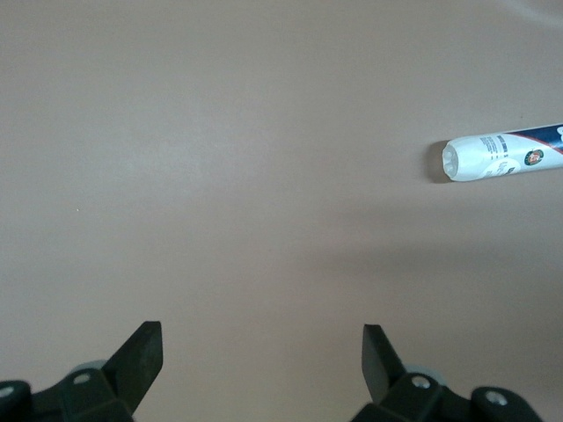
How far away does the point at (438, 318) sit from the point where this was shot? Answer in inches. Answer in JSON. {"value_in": 25.4}
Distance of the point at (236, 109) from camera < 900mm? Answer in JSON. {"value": true}
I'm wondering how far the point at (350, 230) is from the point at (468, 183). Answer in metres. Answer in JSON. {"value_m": 0.233}
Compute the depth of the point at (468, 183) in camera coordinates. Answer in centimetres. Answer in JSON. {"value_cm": 62.2}
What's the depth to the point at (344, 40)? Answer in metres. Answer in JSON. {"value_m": 0.596}
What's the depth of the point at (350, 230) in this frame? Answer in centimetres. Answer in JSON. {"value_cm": 63.1}
